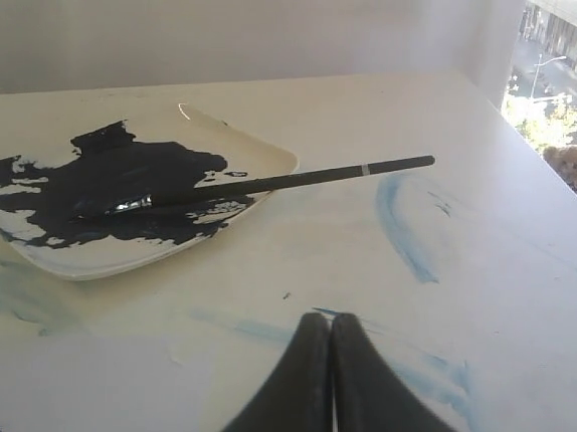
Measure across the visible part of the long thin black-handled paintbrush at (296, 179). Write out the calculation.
True size ≈ 33.4 cm
Edge pixels: (75, 212), (434, 159)
Apparent size = √((434 − 75)² + (212 − 159)²) = 363 px
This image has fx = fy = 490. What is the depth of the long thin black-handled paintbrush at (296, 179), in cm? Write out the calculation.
Depth = focal length × true size / apparent size = 490 × 33.4 / 363 = 45.1 cm
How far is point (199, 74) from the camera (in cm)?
75.2
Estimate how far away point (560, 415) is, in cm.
26.8
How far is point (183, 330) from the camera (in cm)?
32.5
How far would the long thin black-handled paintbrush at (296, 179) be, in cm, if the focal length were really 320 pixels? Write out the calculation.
Depth = focal length × true size / apparent size = 320 × 33.4 / 363 = 29.4 cm
